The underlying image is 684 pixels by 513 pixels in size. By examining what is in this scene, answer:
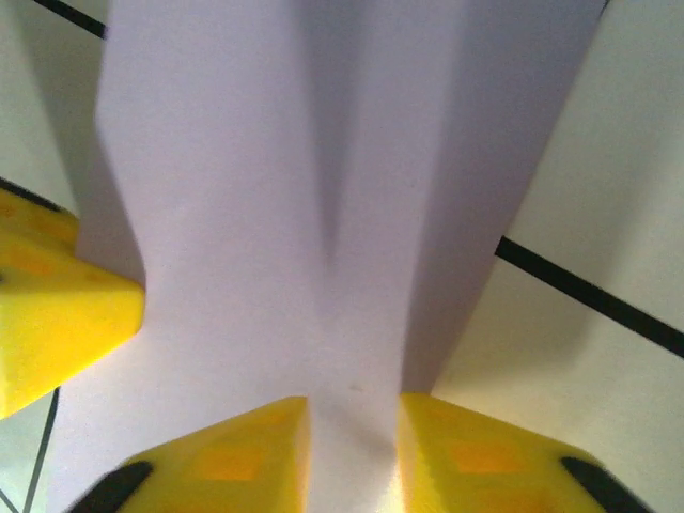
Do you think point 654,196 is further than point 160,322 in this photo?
No

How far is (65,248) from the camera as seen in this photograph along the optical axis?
4.78 inches

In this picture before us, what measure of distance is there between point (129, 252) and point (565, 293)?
0.394ft

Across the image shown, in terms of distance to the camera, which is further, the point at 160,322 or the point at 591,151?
the point at 160,322

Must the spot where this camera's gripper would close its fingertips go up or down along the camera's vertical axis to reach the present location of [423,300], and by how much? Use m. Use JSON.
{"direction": "up", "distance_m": 0.026}

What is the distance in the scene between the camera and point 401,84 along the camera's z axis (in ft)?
0.286

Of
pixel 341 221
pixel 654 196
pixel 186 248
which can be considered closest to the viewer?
pixel 654 196

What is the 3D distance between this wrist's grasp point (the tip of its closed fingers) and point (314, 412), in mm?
18

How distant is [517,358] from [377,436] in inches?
1.52

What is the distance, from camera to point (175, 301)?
124mm

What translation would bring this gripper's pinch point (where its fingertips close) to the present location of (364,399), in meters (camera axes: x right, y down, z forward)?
(0.004, -0.001, 0.008)

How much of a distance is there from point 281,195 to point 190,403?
7.1cm

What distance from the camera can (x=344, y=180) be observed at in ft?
0.314

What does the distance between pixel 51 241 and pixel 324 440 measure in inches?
3.65

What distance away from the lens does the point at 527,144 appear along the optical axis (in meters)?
0.078

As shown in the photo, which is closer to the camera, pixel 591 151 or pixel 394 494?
pixel 591 151

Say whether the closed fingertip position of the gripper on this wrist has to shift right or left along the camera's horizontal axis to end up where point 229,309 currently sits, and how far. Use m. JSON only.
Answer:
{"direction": "left", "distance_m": 0.033}

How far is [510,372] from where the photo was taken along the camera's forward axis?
0.085m

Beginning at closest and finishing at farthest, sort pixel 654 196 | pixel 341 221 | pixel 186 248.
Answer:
pixel 654 196 < pixel 341 221 < pixel 186 248

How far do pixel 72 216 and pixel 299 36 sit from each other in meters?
0.099

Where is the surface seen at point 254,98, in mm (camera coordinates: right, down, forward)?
(-21, -40, 103)

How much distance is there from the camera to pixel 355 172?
0.094m

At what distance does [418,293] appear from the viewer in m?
0.092

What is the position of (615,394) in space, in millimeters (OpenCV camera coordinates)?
(51, 25, 78)

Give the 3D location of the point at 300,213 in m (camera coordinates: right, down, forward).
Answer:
(-0.010, -0.012, 0.102)

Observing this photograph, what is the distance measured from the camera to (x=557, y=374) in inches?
3.21

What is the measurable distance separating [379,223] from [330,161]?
0.060ft
